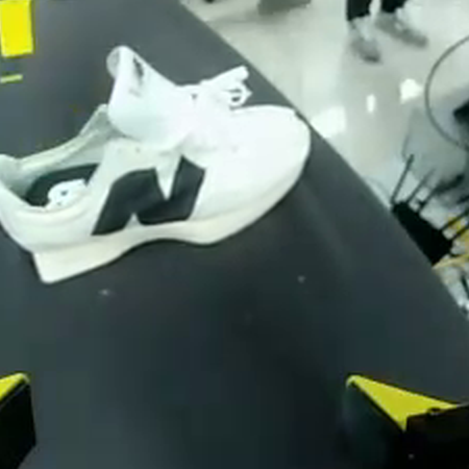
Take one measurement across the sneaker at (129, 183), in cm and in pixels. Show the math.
True size ≈ 24.9 cm
Edges: (35, 266), (243, 85)
Size in the image = √((243 − 35)² + (266 − 85)²) = 276 px
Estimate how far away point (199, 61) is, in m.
0.563
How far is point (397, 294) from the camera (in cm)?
33.5
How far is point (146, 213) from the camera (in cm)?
36.4
